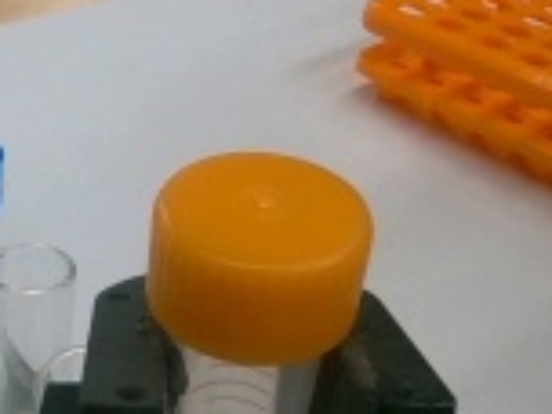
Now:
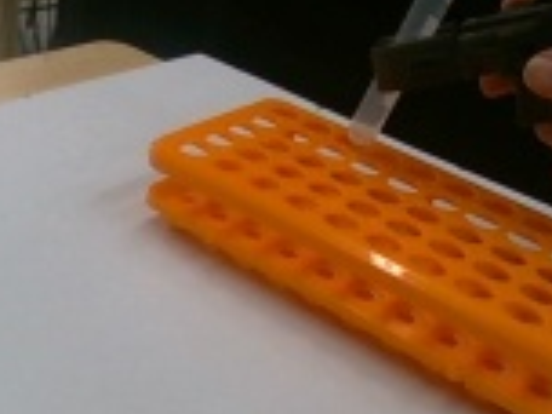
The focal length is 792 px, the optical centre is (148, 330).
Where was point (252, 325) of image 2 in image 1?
[475, 192]
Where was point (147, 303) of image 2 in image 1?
[363, 169]
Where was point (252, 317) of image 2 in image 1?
[474, 185]
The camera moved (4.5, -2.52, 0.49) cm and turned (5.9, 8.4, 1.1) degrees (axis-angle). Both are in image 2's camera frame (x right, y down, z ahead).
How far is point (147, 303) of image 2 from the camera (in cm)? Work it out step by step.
Match in image 1: (363, 169)
Lens distortion: small
With the camera's turn undone = (363, 169) rotated by (-5.9, -8.4, -1.1) degrees = (238, 253)
Shift in x = 238 - 147 = 91 px
Pixels from centre = 238 - 148 = 90 px
Depth = (focal length × move right - pixels from centre × move ahead) / shift = (792 × 4.5 - 90 × 0.49) / 91 = (3564 - 44.1) / 91 = 3519.9 / 91 = 38.7 cm
